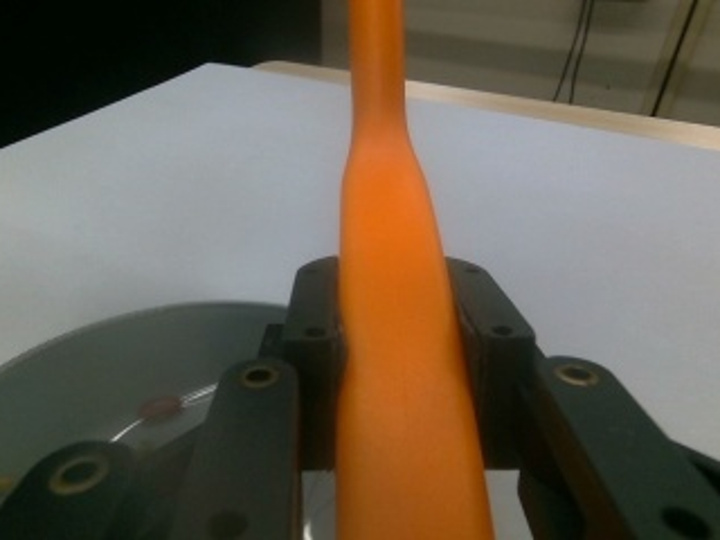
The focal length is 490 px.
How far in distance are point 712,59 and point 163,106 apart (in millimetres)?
1296

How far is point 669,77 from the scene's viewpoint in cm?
123.3

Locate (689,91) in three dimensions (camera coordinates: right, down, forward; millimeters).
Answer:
(818, -445, 1233)

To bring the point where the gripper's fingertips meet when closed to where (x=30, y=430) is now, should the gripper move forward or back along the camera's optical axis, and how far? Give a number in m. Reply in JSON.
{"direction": "forward", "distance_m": 0.049}

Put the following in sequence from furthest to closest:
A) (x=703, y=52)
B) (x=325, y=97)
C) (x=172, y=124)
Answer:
(x=703, y=52)
(x=325, y=97)
(x=172, y=124)

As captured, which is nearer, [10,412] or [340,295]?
[340,295]

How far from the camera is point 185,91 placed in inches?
18.73

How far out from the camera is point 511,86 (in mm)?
1395

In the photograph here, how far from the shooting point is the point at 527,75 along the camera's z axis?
4.447ft

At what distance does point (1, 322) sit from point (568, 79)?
141.6 cm

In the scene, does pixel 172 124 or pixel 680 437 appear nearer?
pixel 680 437

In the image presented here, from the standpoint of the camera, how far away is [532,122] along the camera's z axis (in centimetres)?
38.7

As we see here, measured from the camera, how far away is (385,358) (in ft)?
0.274

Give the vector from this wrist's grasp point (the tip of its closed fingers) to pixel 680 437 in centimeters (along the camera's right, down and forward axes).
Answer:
(10.7, 5.2, 6.2)

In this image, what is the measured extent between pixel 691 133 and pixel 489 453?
44.1 centimetres

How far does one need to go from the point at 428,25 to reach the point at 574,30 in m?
0.398

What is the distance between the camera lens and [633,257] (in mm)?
254

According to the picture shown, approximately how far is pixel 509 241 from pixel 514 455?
19.9cm

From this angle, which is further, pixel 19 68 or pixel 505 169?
pixel 19 68

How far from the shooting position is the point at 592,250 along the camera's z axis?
26.0 centimetres

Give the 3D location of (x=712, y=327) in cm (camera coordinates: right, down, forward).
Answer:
(15.2, 2.5, 21.5)

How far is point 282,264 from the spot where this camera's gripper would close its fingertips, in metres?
0.151

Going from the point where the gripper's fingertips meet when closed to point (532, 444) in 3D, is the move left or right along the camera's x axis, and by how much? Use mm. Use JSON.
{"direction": "right", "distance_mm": 21}

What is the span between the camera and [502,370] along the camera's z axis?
79 millimetres

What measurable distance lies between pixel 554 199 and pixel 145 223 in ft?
0.815

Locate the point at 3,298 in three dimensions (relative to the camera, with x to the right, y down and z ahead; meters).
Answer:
(-0.180, 0.014, 0.240)

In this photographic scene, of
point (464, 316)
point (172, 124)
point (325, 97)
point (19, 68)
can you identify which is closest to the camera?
point (464, 316)
